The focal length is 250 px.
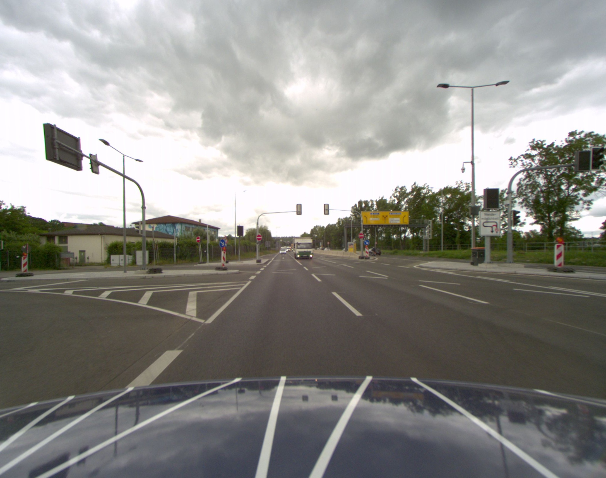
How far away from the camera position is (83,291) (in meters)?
10.2

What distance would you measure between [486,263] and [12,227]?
60840mm

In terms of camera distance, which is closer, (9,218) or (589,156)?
(589,156)

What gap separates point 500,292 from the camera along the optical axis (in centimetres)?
872

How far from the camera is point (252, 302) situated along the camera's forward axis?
7825mm

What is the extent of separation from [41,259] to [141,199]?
26.1 metres

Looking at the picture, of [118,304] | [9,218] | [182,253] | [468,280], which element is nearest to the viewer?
[118,304]

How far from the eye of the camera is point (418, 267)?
18.2 metres

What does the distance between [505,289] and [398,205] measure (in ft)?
195

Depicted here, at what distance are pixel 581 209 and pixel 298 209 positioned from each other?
32.2 m

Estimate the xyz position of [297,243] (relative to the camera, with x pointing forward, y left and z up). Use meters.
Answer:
(37.30, 1.05, -0.67)

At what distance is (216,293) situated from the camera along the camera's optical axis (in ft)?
30.9

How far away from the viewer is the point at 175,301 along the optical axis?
802cm

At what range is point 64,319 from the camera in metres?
6.01

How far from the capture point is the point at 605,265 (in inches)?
854

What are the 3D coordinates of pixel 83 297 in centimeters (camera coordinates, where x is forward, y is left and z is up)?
(888, 833, -223)

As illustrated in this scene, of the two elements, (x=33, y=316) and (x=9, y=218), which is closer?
(x=33, y=316)

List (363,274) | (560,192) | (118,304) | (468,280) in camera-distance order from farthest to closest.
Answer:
(560,192) → (363,274) → (468,280) → (118,304)

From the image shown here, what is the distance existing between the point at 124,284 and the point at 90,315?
287 inches

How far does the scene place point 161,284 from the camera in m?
12.0

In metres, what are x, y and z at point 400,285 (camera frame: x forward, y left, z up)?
(10.42, -3.85, -1.88)

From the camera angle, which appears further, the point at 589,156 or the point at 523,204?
the point at 523,204

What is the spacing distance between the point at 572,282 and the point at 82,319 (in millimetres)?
17019
